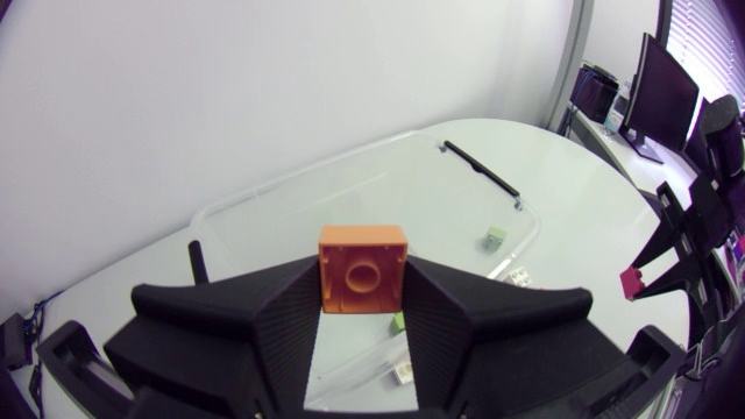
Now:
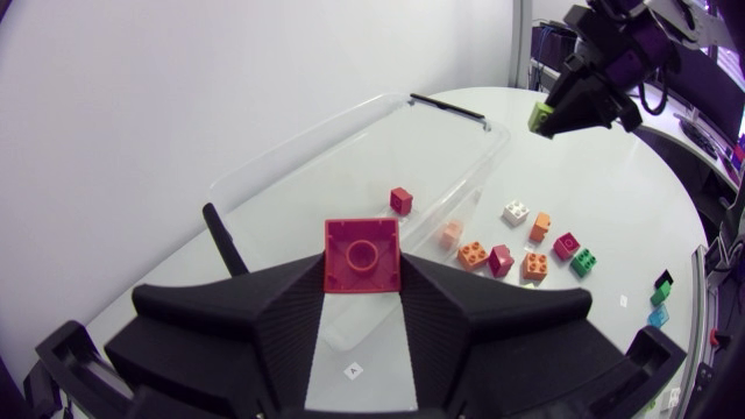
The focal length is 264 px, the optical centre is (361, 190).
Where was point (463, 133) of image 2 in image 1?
[492, 203]
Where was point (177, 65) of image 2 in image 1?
[189, 46]
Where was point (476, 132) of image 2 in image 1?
[506, 207]
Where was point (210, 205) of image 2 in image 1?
[196, 241]
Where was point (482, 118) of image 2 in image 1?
[517, 196]
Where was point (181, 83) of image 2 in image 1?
[191, 66]
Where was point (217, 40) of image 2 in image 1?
[239, 23]
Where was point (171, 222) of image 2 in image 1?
[162, 209]
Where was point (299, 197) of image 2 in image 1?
[297, 232]
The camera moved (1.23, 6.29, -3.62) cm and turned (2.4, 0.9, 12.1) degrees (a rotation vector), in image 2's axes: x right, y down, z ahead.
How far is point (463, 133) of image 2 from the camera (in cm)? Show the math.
In image 1: (492, 203)
Lens distortion: too large to triangulate
Depth ≈ 28.9 cm
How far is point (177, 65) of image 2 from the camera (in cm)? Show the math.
In image 1: (189, 46)
Lens distortion: too large to triangulate
Depth ≈ 31.0 cm
